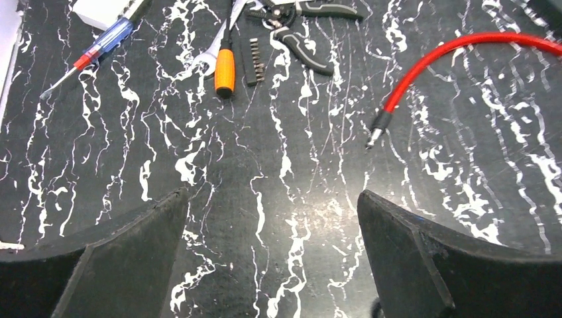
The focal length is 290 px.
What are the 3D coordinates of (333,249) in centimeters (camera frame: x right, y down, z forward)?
(6.5, 10.0, 32.7)

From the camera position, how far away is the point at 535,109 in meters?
0.372

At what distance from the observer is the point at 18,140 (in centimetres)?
38.2

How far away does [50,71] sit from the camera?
16.28 inches

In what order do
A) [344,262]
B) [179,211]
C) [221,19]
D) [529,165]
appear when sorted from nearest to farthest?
[179,211] → [344,262] → [529,165] → [221,19]

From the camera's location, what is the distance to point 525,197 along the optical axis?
338 millimetres

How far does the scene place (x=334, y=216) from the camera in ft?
1.109

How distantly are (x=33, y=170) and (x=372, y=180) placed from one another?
433mm

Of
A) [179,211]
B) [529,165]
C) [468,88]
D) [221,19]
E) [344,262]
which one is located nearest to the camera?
[179,211]

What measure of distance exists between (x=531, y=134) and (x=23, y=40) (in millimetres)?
731

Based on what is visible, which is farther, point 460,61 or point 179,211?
point 460,61

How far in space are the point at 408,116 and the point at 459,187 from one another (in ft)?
0.349

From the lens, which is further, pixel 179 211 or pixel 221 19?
pixel 221 19

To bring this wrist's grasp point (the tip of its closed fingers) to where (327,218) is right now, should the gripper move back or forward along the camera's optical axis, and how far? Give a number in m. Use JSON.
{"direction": "forward", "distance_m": 0.189}

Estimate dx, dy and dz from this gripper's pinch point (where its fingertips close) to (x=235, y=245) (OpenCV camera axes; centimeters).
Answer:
(-4.4, 7.9, 18.3)

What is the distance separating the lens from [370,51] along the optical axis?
407 millimetres

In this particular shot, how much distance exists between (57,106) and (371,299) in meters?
0.474

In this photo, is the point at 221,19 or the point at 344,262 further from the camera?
the point at 221,19

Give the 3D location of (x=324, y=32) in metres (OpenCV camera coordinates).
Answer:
(0.071, -0.190, 0.419)

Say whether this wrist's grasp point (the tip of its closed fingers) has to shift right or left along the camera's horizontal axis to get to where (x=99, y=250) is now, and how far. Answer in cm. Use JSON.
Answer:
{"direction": "left", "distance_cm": 4.5}

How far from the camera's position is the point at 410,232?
91 millimetres

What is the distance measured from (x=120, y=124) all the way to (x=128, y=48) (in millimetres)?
124

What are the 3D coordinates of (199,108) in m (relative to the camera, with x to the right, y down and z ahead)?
(-0.104, -0.072, 0.388)

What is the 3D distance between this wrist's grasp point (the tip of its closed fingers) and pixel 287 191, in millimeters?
201

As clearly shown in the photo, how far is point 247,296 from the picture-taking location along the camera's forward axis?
1.033ft

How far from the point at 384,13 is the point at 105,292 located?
48.3 cm

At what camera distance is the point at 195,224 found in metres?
0.341
